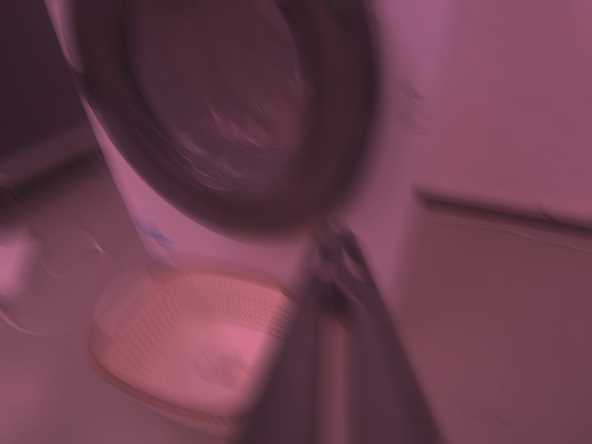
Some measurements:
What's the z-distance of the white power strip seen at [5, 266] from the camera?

0.845m

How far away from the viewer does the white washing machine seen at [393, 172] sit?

0.399m

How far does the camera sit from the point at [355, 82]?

0.307m

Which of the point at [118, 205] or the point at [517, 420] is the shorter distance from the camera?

the point at [517, 420]

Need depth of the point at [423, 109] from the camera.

0.338m

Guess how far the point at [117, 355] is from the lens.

0.530m

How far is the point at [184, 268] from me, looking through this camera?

0.619m

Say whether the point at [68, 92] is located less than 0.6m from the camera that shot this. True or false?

false

